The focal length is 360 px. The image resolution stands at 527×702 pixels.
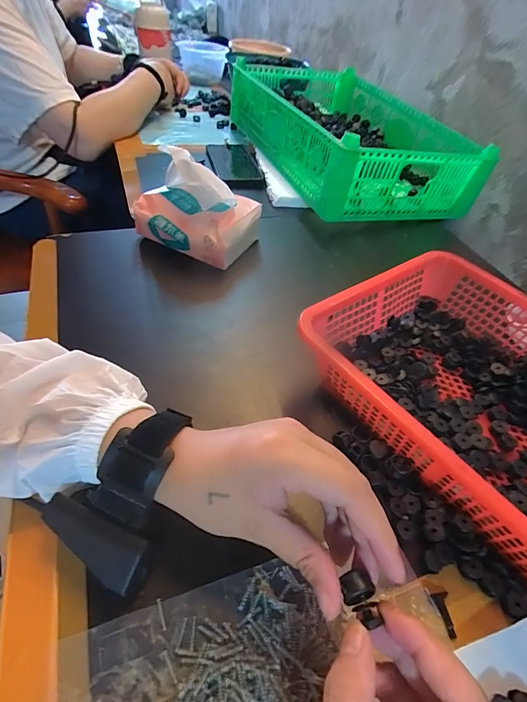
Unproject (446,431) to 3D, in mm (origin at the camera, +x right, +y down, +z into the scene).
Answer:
(151, 66, 298)

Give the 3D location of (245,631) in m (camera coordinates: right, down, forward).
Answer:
(-0.011, 0.163, 0.210)

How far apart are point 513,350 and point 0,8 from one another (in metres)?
0.821

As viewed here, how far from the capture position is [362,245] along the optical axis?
58.5cm

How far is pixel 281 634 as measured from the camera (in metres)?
0.206

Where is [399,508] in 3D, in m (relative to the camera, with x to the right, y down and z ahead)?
(0.099, 0.114, 0.261)

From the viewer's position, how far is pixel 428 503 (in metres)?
0.268

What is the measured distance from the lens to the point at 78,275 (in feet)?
1.431

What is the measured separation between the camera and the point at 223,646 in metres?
0.201

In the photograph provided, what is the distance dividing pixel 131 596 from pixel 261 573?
0.080 metres

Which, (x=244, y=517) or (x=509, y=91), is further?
(x=509, y=91)

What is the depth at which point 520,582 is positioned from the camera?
237 millimetres

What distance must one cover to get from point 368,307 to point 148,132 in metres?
0.672

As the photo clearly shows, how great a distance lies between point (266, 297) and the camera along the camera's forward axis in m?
0.422

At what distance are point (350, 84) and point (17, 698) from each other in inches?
41.53

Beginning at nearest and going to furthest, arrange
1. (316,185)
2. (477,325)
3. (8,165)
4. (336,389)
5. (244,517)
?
1. (244,517)
2. (336,389)
3. (477,325)
4. (316,185)
5. (8,165)

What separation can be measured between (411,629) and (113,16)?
1.961 meters

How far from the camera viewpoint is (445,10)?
65.5cm

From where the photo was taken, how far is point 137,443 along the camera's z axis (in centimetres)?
20.9

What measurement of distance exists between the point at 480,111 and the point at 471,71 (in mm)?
70

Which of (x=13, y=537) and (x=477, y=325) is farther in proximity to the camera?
(x=477, y=325)

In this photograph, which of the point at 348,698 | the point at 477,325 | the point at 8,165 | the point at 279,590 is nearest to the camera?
the point at 348,698

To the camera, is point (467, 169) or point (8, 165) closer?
point (467, 169)
